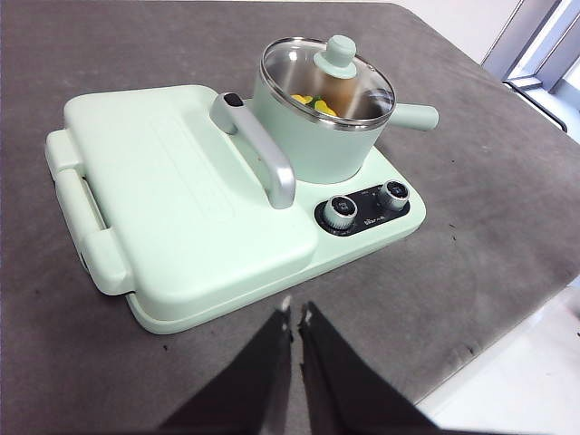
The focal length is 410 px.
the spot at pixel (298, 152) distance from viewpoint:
0.439 m
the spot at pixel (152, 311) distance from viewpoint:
0.320 m
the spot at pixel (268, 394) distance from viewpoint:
0.081 m
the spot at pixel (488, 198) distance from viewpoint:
0.649 m
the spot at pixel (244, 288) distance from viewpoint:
0.349 m
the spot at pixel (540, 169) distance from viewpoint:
0.750 m
